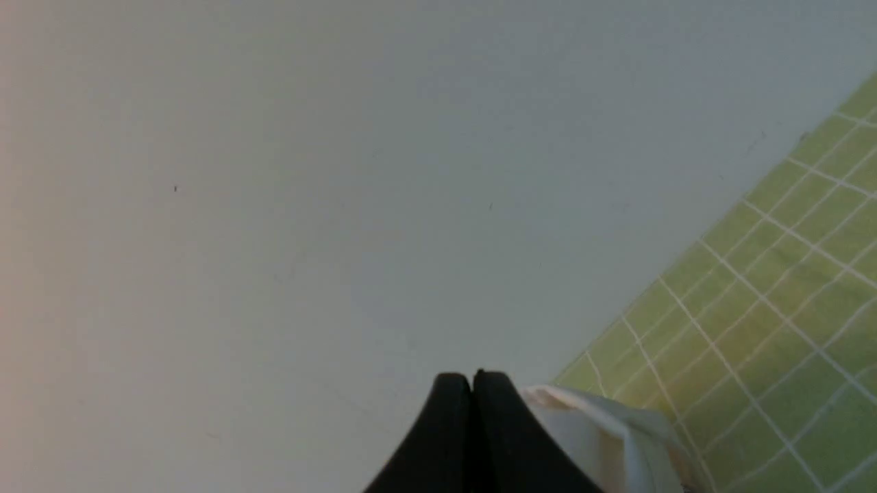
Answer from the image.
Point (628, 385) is 0.0 in above the work surface.
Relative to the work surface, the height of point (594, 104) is 6.3 in.
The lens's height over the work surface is 10.7 in.
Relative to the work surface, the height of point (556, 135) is 6.6 in.
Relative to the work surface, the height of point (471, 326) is 4.1 in.
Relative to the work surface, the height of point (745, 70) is 3.3 in.
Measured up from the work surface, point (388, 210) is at 9.4 in.
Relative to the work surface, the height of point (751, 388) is 0.0 in.
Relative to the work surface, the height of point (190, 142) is 16.1 in.
